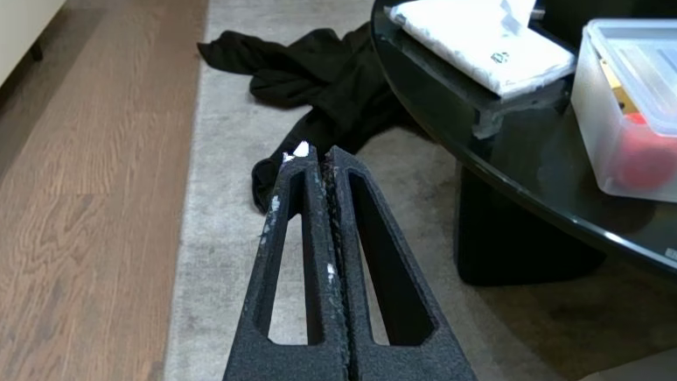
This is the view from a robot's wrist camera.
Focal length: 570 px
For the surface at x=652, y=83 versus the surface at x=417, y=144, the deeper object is the surface at x=417, y=144.
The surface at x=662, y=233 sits 43.9 cm from the camera.
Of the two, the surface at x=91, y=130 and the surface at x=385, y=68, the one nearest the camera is the surface at x=385, y=68.
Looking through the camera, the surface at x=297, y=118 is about 123.9 cm away.
